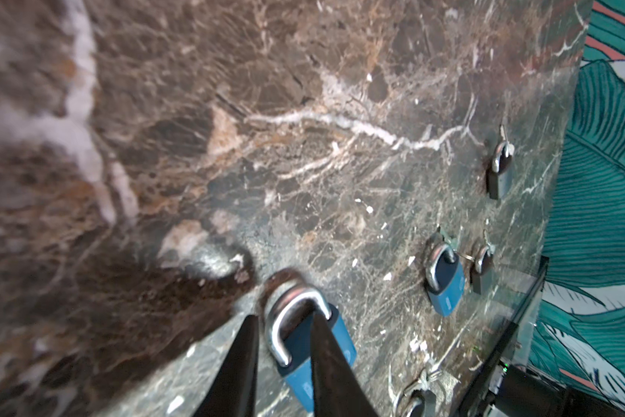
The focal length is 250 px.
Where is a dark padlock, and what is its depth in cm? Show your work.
Pixel: (501, 167)
Edge pixels: (499, 143), (499, 199)
Apparent size = 199 - 143 = 56 px
Actual size ~ 5.1 cm
Distance = focal length * actual size / apparent size = 250 * 5.1 / 56 = 22.8 cm
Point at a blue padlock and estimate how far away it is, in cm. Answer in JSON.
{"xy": [292, 349], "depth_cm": 11.6}
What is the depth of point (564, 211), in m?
0.498
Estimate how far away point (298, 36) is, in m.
0.097
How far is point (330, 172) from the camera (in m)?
0.119
